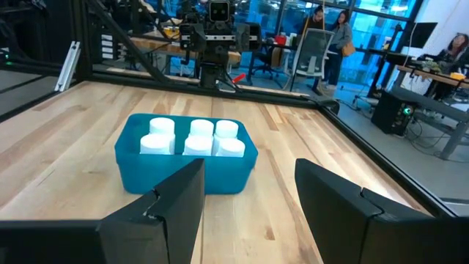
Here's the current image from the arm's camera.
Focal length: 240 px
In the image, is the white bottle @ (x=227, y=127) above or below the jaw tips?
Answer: Above.
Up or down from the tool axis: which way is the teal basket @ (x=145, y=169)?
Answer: Down.
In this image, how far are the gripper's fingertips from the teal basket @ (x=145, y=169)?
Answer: About 0.214m.
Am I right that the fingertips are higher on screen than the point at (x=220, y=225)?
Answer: Yes.
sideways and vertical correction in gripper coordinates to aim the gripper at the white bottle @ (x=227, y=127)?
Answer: Left 0.021m and down 0.071m.
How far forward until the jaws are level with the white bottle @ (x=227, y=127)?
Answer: About 0.261m.
